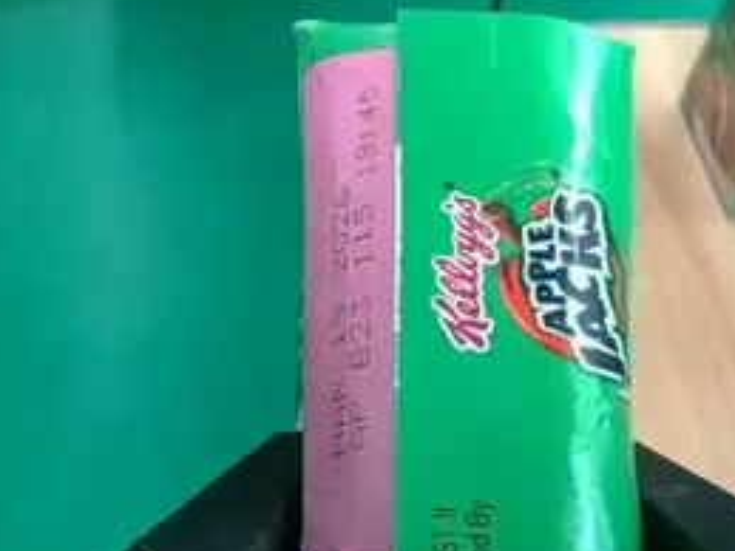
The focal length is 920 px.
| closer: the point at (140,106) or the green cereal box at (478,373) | the green cereal box at (478,373) |
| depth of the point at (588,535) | 0.076 meters |
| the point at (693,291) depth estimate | 0.376 meters |
